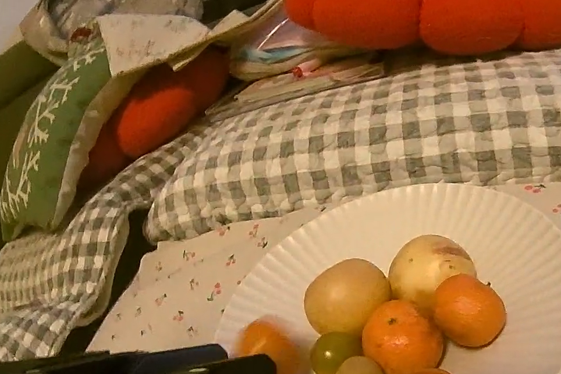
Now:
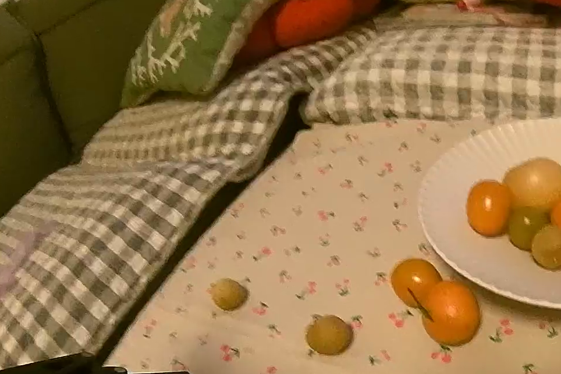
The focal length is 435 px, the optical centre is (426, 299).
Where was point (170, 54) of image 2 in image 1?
[20, 188]
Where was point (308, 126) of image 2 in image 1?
[153, 246]
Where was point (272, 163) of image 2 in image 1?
[118, 297]
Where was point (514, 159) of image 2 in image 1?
[332, 259]
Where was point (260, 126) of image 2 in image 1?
[99, 259]
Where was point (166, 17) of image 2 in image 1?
[16, 147]
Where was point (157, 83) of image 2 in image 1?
[18, 219]
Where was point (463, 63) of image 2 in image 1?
[285, 145]
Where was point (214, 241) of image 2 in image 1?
out of view
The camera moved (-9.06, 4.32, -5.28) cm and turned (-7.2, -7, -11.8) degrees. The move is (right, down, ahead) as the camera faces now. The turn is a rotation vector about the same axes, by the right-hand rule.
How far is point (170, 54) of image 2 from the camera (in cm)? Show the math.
Same point in image 1: (20, 188)
Lens distortion: too large to triangulate
Depth ≈ 45.7 cm
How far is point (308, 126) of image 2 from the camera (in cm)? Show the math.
Same point in image 1: (153, 246)
Lens distortion: too large to triangulate
Depth ≈ 50.7 cm
